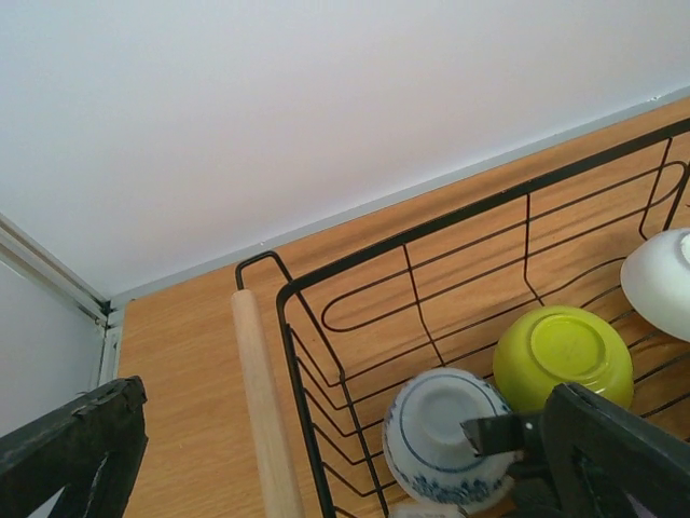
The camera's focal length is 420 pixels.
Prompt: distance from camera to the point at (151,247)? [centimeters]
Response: Approximately 59 centimeters.

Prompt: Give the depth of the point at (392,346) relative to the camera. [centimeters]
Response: 46 centimeters.

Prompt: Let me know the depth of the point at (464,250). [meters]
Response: About 0.51 meters from the camera.

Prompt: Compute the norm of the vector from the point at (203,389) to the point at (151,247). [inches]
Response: Roughly 9 inches in a straight line.

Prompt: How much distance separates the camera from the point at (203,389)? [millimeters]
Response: Estimated at 483 millimeters.

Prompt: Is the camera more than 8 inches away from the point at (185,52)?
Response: Yes.

